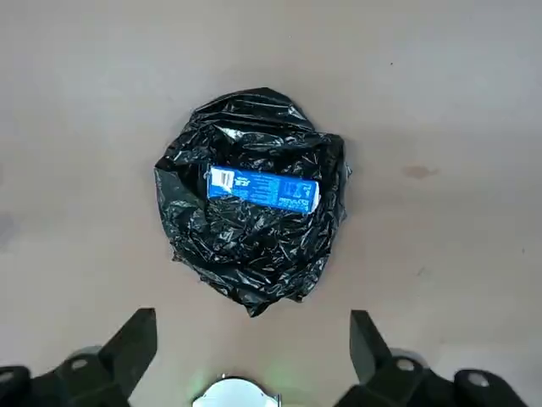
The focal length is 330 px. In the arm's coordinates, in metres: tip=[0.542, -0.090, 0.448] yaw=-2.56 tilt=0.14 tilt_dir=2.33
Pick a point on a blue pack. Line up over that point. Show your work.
Blue pack: at (263, 188)
Spot straight below the gripper: (264, 175)
Gap right in the picture: about -0.002 m
Gap up in the picture: about -0.021 m
Picture right, in the arm's axes = (cos(yaw), sin(yaw)) = (cos(-2.56), sin(-2.56)) = (-0.836, -0.549)
Picture up, in the arm's axes = (-sin(yaw), cos(yaw)) = (0.549, -0.836)
Move = gap right * picture right + gap up * picture up = -0.002 * (-0.836, -0.549) + (-0.021) * (0.549, -0.836) = (-0.010, 0.019) m
Goal = tip + move = (0.542, -0.090) + (-0.010, 0.019) = (0.532, -0.071) m
Length of the move = sqrt((-0.010)^2 + 0.019^2) = 0.021 m
Already lined up (within 0.02 m)? 0.021 >= 0.02, so no
